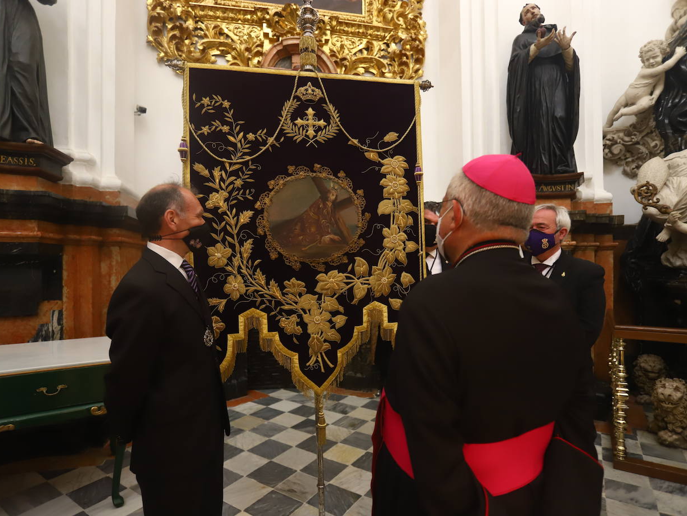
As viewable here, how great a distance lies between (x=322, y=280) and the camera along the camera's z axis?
220 centimetres

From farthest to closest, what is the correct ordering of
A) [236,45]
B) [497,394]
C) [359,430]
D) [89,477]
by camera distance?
[236,45]
[359,430]
[89,477]
[497,394]

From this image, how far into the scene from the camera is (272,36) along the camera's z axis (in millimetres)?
4344

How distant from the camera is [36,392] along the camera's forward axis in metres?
2.12

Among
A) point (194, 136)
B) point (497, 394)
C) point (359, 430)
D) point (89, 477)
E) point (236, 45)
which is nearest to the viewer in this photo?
point (497, 394)

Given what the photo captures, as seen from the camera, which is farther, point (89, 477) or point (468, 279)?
point (89, 477)

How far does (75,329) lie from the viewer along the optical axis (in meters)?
3.07

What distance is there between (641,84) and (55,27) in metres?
6.40

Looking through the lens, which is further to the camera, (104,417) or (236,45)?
(236,45)

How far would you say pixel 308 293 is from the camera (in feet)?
7.22

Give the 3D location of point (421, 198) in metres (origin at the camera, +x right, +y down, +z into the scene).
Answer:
(0.51, -0.39, 2.33)

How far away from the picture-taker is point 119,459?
2.33 meters

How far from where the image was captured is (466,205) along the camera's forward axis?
108cm

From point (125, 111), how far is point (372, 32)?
308 centimetres

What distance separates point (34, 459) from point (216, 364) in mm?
2420

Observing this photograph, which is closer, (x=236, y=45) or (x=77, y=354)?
(x=77, y=354)

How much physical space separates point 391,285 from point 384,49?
12.0ft

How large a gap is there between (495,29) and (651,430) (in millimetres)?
4623

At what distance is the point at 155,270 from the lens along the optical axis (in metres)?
1.55

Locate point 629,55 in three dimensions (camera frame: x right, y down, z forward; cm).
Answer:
(378, -267, 472)

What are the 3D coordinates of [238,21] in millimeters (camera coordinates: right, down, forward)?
(-1243, -2815, 4275)

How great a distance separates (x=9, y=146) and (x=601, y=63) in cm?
648

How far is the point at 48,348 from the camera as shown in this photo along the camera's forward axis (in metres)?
2.59
